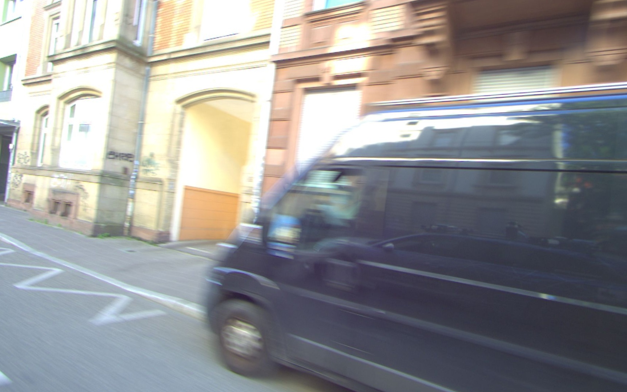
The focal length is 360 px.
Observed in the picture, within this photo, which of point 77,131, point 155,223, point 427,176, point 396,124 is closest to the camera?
point 427,176

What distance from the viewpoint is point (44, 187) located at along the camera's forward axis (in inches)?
445

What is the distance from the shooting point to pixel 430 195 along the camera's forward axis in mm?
2391

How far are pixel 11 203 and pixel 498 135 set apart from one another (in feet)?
70.2

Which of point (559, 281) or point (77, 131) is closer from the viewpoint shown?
point (559, 281)

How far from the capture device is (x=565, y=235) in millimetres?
1965

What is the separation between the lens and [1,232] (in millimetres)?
8746

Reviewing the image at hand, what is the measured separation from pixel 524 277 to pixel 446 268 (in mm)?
427

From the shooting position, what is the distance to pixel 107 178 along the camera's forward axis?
9.90 m

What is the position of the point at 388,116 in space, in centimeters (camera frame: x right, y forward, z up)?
(55, 265, 55)

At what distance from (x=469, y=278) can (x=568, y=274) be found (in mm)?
503

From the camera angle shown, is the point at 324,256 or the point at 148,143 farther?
the point at 148,143

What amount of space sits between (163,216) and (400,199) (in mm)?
8863

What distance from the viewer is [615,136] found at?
191cm

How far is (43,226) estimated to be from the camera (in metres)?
10.6

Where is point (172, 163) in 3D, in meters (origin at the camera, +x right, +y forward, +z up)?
(-3.92, 10.00, 0.87)

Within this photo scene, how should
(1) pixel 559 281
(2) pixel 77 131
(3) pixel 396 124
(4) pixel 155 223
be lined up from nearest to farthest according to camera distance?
1. (1) pixel 559 281
2. (3) pixel 396 124
3. (4) pixel 155 223
4. (2) pixel 77 131

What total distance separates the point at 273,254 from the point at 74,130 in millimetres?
11260

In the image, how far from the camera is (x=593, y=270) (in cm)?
189

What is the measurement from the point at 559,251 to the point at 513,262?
0.77 ft

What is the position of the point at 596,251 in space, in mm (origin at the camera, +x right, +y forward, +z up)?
(1487, 1887, -285)

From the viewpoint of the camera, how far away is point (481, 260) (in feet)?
7.10

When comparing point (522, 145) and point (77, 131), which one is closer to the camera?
point (522, 145)
